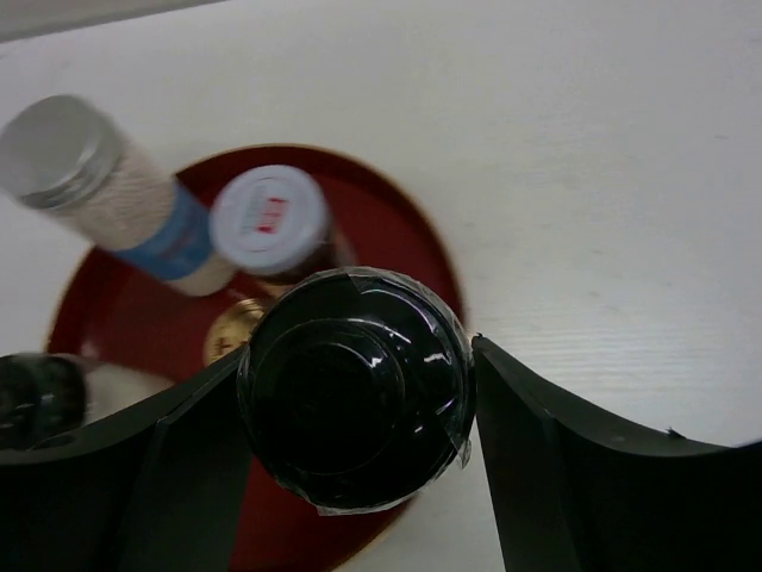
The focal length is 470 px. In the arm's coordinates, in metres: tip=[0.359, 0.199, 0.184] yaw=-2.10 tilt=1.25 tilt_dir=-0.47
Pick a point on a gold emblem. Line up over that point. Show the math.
Gold emblem: pixel (231, 328)
Where the gripper would land: (367, 350)
Error right in the image: about -0.135 m
Error up in the image: about 0.062 m
Image right, in the arm's axes = (cos(yaw), sin(yaw)) = (cos(-2.10), sin(-2.10)) = (-0.505, -0.863)
Image up, in the arm's axes = (-sin(yaw), cos(yaw)) = (0.863, -0.505)
Move = error right * image right + error up * image up = -0.135 * (-0.505, -0.863) + 0.062 * (0.863, -0.505) = (0.122, 0.085) m
New position = tip + move = (0.359, 0.199) + (0.122, 0.085) = (0.481, 0.284) m
Distance to move = sqrt(0.122^2 + 0.085^2) = 0.149 m
Lined up before the move (within 0.02 m)? 0.149 >= 0.02, so no
